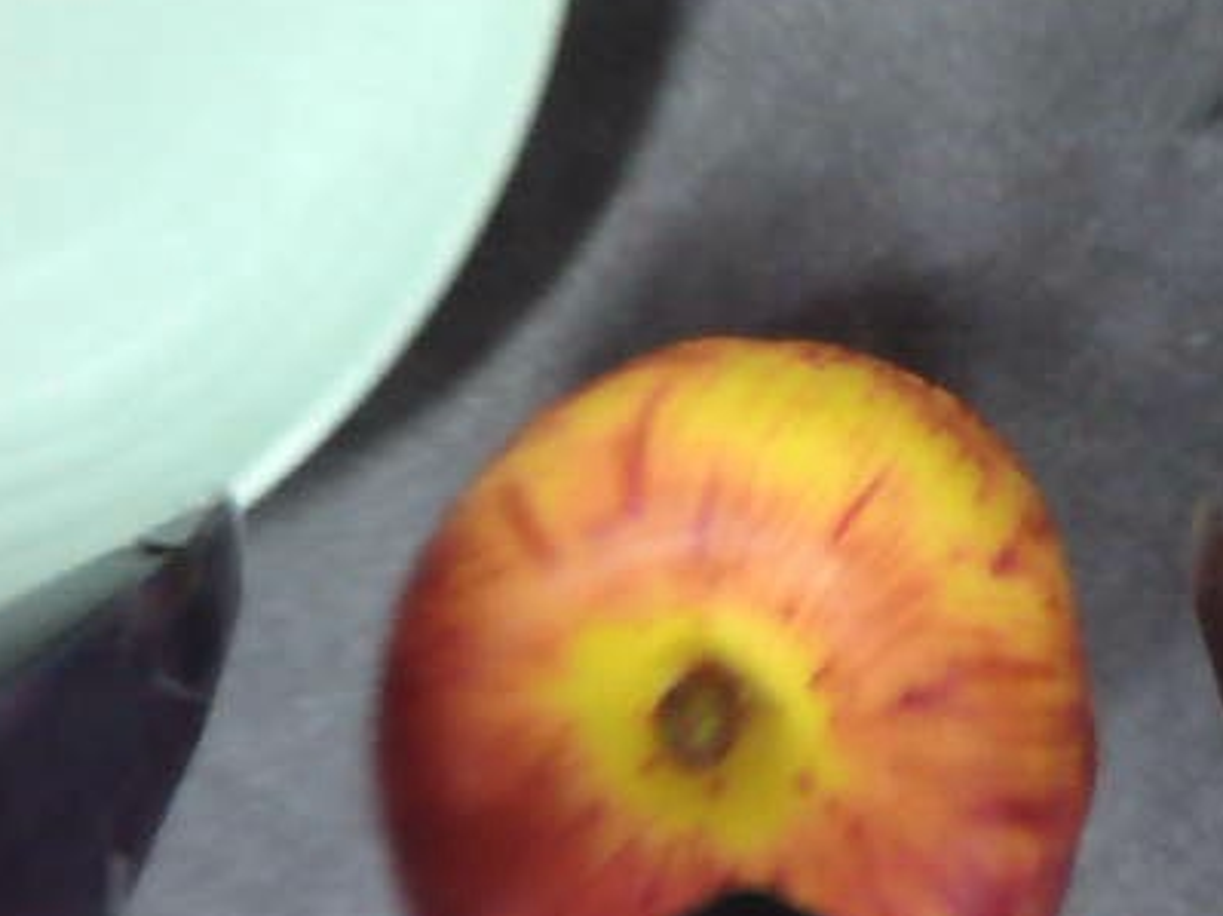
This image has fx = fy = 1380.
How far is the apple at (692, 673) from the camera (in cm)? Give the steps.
Physical size ~ 6.3 cm
Edges: (384, 673), (1086, 673)
Size in pixels = 1086 - 384 = 702 px
Depth = focal length * physical size / size in pixels = 1380 * 6.3 / 702 = 12.4 cm
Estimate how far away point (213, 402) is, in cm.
17.3
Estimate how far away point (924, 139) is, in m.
0.185
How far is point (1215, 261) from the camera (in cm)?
18.2
